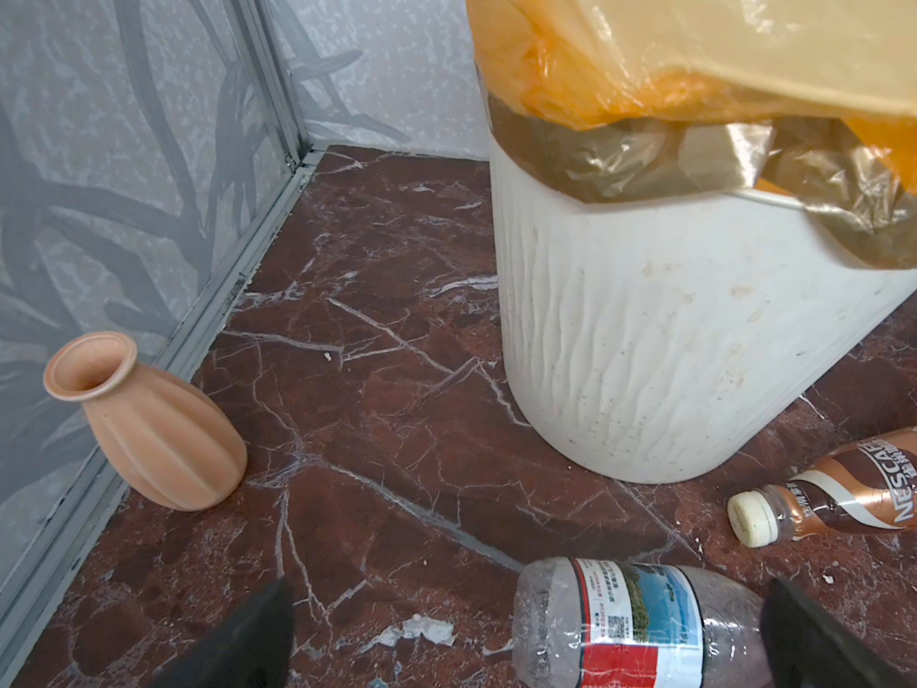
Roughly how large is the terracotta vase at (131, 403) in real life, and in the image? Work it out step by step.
Physical span ≈ 12.1 cm
Endpoints: (70, 342), (225, 497)
Apparent span = sqrt((225 - 70)^2 + (497 - 342)^2) = 219 px
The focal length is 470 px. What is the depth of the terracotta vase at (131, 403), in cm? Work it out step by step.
Distance from the camera = focal length * physical span / apparent span = 470 * 12.1 / 219 = 26.0 cm
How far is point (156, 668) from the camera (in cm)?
26.6
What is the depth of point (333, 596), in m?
0.292
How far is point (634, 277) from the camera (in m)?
0.197
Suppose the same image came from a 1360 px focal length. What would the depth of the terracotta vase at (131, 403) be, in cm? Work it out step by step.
Distance from the camera = focal length * physical span / apparent span = 1360 * 12.1 / 219 = 75.1 cm
